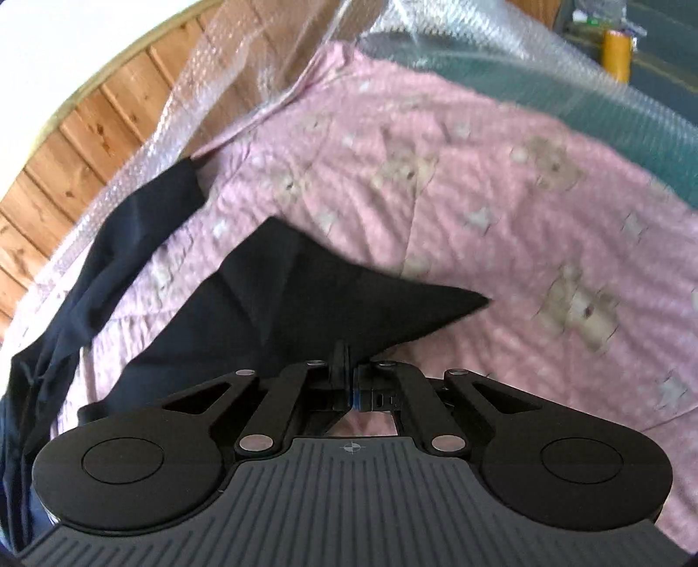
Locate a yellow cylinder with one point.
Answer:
(617, 52)

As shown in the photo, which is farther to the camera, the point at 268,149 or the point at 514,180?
the point at 268,149

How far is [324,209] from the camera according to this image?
295 mm

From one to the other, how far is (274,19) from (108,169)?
1.209ft

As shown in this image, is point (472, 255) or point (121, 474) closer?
point (121, 474)

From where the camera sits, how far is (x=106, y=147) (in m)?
0.39

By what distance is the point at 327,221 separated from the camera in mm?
285

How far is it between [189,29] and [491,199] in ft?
1.65

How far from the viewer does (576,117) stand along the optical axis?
274 millimetres

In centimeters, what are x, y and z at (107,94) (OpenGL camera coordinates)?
(-38.1, 28.0, -34.1)

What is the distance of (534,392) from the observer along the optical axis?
16.0 cm

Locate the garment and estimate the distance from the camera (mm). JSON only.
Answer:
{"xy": [279, 314], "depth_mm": 242}

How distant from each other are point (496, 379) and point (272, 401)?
14.6cm

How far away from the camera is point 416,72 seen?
0.40 metres

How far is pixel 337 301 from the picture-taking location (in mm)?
235

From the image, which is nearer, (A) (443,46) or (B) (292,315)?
(B) (292,315)

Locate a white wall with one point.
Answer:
[65, 39]

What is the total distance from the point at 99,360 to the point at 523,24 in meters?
0.79

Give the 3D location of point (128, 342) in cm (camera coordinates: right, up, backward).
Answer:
(-23.9, -7.1, -28.3)

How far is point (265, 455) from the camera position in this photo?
5.4cm
